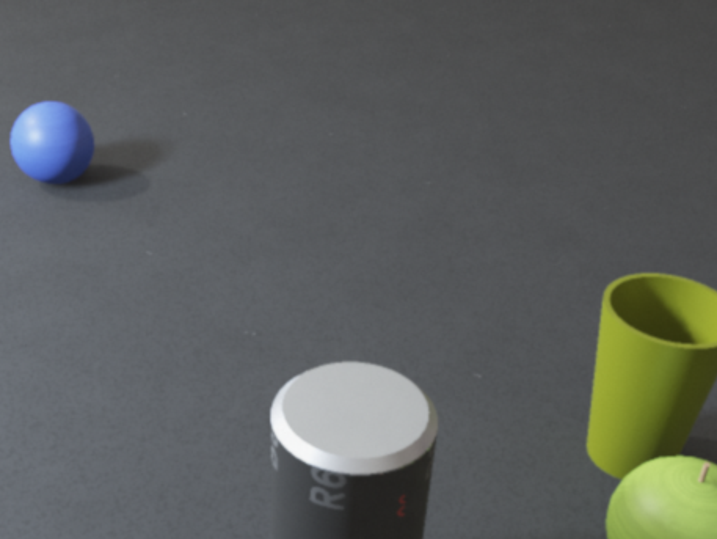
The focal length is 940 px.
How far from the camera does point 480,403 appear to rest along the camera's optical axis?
0.568m

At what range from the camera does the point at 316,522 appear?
0.361 meters

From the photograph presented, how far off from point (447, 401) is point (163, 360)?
17.8cm

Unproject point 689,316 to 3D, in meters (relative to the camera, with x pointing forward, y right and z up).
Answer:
(0.514, 0.176, -0.026)

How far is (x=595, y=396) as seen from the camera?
514 millimetres

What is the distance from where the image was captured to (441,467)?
518mm

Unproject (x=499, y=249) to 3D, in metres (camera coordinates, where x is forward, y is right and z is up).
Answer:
(0.725, 0.107, 0.015)

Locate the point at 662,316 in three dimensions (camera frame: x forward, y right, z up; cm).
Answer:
(52.1, 16.5, -2.6)

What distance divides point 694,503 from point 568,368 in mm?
186

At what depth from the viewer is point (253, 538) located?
1.530ft

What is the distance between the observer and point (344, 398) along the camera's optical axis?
0.374 meters

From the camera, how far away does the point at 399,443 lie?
0.353m

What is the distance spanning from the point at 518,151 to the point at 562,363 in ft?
1.050

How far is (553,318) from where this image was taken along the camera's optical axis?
64.9 cm

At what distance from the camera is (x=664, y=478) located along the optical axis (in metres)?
0.434
